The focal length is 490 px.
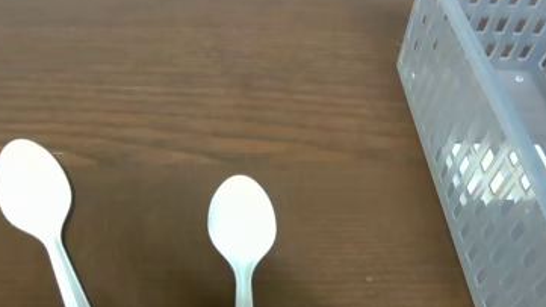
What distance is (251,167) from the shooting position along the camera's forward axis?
30.0cm

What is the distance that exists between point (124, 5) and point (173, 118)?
0.139m

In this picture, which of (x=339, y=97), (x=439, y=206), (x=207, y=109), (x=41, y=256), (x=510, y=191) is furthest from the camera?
(x=339, y=97)

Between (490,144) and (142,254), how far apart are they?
0.177 metres

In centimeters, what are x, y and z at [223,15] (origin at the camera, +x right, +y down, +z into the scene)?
(-4.1, -11.0, 40.6)

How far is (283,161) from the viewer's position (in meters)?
0.306

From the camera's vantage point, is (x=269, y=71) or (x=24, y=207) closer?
(x=24, y=207)

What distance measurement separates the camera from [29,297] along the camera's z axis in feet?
0.737

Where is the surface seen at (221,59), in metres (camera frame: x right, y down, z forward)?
(-0.039, -0.068, 0.368)

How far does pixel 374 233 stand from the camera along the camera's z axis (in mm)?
277

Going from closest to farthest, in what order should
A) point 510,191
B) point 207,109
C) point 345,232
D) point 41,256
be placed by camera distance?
point 510,191 < point 41,256 < point 345,232 < point 207,109

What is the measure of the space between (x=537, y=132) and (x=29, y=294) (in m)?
0.331

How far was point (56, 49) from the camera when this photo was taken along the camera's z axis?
0.356 m

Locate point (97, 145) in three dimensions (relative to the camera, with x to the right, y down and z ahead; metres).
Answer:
(-0.109, -0.005, 0.297)

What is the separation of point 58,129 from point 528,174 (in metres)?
0.257

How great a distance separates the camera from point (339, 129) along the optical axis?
33.1cm

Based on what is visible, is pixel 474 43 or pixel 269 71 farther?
pixel 269 71

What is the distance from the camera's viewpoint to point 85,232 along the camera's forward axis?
0.254m

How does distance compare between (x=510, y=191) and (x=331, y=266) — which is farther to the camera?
(x=331, y=266)

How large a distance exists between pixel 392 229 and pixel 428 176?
5.1cm

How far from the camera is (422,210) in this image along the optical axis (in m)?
0.292

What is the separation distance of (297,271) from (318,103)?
0.133m

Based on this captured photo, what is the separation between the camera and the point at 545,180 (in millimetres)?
199
